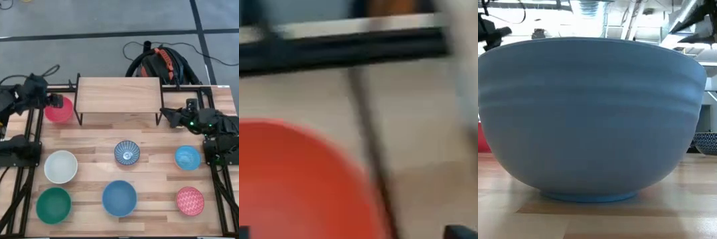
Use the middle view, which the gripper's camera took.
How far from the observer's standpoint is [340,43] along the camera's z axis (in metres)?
0.373

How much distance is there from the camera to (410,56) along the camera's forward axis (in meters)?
0.403

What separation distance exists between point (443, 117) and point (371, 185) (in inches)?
3.67

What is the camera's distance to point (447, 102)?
1.296ft

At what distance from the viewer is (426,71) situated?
403 millimetres

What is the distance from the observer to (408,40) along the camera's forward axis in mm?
399

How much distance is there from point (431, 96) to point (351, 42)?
84mm

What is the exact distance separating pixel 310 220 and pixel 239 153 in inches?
2.74

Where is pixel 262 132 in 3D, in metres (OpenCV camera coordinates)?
(-0.066, 0.009, 0.295)

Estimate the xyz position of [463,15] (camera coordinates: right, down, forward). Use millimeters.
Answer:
(53, -52, 238)

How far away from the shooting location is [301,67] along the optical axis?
366 millimetres

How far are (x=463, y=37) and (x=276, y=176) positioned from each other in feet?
0.519

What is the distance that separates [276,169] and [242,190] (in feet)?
0.092

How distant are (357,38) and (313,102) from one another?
0.068m

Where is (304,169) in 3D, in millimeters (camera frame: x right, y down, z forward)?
(-39, 36, 306)

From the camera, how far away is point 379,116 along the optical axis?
1.218 ft

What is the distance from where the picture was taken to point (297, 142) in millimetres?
301

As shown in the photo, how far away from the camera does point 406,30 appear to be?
404mm

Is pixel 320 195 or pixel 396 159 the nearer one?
pixel 320 195

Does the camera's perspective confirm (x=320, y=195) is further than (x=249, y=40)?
No
